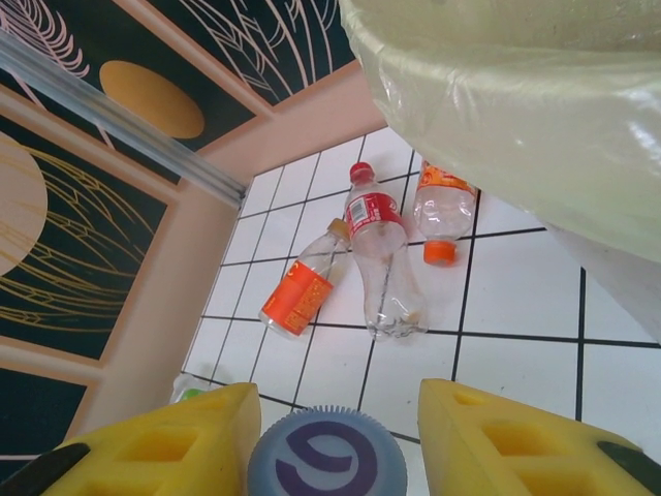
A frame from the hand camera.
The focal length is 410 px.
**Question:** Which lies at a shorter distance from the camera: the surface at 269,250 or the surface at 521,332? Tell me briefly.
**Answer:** The closer one is the surface at 521,332.

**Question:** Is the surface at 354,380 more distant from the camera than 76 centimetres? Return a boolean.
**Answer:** False

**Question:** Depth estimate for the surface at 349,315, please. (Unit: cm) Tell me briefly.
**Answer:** Roughly 48.2 centimetres from the viewpoint.

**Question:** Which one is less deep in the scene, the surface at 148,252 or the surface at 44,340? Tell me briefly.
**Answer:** The surface at 44,340 is closest.

